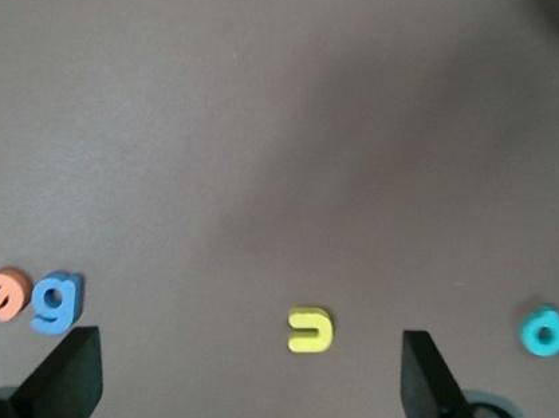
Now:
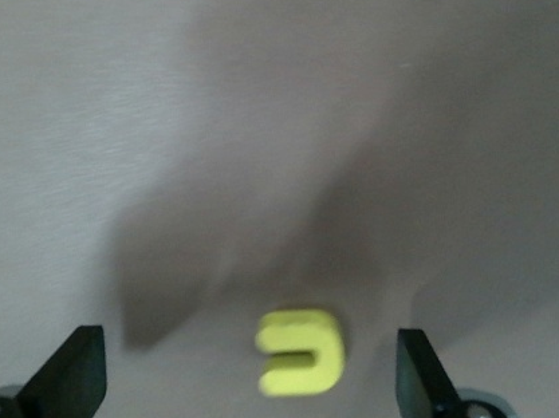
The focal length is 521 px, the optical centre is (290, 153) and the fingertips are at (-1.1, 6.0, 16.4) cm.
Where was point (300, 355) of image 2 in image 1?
[311, 331]
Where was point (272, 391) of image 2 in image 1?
[295, 349]
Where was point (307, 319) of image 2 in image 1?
[315, 312]
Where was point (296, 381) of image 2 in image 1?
[308, 344]
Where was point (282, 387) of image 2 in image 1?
[300, 347]
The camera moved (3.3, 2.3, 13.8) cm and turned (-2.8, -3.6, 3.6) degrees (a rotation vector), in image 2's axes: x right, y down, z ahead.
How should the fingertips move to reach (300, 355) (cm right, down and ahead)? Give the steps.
Match in image 1: (311, 331)
Lens distortion: small
Corrected for the turn = (311, 331) rotated by (2.8, 3.6, -3.6) degrees = (354, 301)
Parallax in x = 354 - 300 = 54 px
Pixels from centre = 354 - 290 = 64 px
Depth = (focal length * move right - pixels from centre * move ahead) / parallax = (521 * 3.3 - 64 * 13.8) / 54 = (1719.3 - 883.2) / 54 = 836.1 / 54 = 15.5 cm
Right of the camera = (x - centre x) * depth / focal length = (300 - 290) * 15.5 / 521 = 0.3 cm
Down from the camera = (y - centre y) * depth / focal length = (355 - 153) * 15.5 / 521 = 6.0 cm
From the fingertips = (right, down, depth) - fingertips = (0.3, 6.0, 15.5) - (-1.1, 6.0, 16.4) = (1.4, 0.0, -0.9) cm
Would the fingertips close on that exact spot? yes
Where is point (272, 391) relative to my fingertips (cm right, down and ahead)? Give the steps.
Match in image 1: (295, 349)
Lens distortion: small
Corrected for the turn = (295, 349) rotated by (2.8, 3.6, -3.6) degrees = (339, 319)
Parallax in y = 319 - 391 = -72 px
Pixels from centre = 319 - 153 = 166 px
Depth = (focal length * move down - pixels from centre * move ahead) / parallax = (521 * 2.3 - 166 * 13.8) / (-72) = (1198.3 - 2290.8) / (-72) = -1092.5 / (-72) = 15.2 cm
Right of the camera = (x - centre x) * depth / focal length = (272 - 290) * 15.2 / 521 = -0.5 cm
Down from the camera = (y - centre y) * depth / focal length = (391 - 153) * 15.2 / 521 = 6.9 cm
From the fingertips = (right, down, depth) - fingertips = (-0.5, 6.9, 15.2) - (-1.1, 6.0, 16.4) = (0.6, 0.9, -1.2) cm
Would the fingertips close on that exact spot? yes
